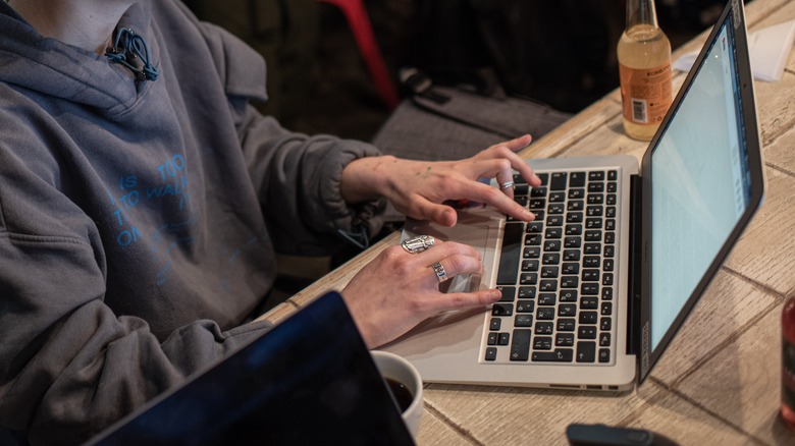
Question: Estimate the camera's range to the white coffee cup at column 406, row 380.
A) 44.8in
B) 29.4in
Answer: A

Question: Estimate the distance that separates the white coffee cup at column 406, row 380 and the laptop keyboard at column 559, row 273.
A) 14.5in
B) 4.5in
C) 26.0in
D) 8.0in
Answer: D

